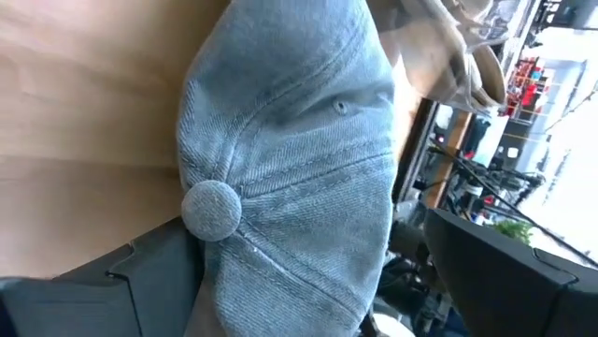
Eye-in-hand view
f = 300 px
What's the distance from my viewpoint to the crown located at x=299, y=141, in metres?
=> ~0.097m
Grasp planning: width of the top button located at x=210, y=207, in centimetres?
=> ~1.6cm
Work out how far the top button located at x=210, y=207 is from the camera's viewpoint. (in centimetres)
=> ~8.1cm
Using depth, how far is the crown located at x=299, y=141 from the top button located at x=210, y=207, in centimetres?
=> ~3.5cm
